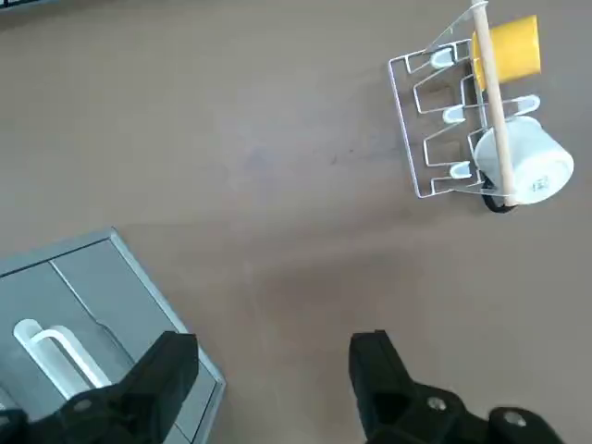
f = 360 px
<question>the depth at point x=556, y=133?</question>
<answer>582 mm.</answer>
<question>From point x=34, y=34, how far is point x=240, y=85?</question>
<answer>338 mm.</answer>
<question>Next, the distance between point x=511, y=352 and point x=457, y=160.</question>
<answer>365 mm.</answer>
<question>the depth at point x=457, y=160?</question>
<answer>591 mm.</answer>
<question>How far is point x=438, y=126 from point x=116, y=105?</question>
<answer>530 mm.</answer>
<question>point x=116, y=105 further than 900 mm from cam</question>
<answer>No.</answer>
<question>Estimate the distance from the camera to point x=240, y=85.</question>
<answer>577 mm.</answer>
